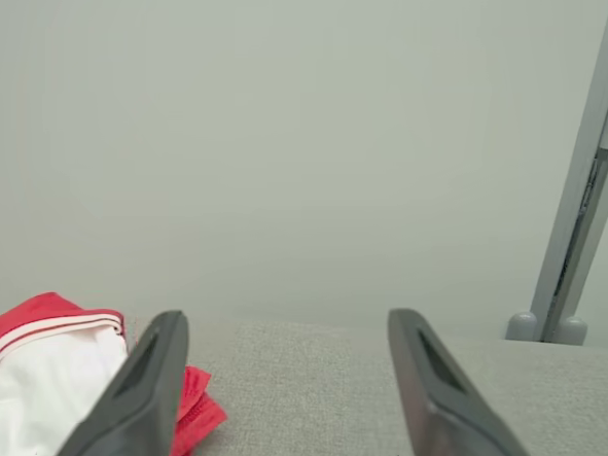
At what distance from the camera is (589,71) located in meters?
0.65

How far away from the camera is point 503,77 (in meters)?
0.66

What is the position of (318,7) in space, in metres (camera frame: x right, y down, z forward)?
(0.018, -0.269, 0.658)

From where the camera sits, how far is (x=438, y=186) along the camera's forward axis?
716 mm

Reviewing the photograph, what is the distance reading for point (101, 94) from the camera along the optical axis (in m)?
0.72

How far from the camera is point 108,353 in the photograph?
0.855 ft

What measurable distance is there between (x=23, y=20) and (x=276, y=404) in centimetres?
63.7

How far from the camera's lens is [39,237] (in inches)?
31.54

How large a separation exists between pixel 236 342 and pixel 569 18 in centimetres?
55.4

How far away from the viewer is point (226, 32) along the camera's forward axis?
0.68 m

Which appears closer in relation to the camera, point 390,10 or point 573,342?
point 390,10

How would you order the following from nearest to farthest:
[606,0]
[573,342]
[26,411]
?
[26,411] < [606,0] < [573,342]

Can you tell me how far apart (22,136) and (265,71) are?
1.217 ft

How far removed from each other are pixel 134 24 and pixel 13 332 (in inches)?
21.14

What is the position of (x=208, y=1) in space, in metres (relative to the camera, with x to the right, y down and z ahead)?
(-0.119, -0.282, 0.667)

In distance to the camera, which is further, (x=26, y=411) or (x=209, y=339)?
(x=209, y=339)

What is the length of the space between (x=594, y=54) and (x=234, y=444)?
63.0cm

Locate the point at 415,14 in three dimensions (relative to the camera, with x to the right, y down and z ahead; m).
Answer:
(0.136, -0.258, 0.650)

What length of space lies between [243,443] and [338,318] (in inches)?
19.86

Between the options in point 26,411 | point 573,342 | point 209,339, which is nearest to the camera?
point 26,411

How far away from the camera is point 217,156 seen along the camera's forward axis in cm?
73.2

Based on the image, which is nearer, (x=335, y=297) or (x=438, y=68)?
(x=438, y=68)

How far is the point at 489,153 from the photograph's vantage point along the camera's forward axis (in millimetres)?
694
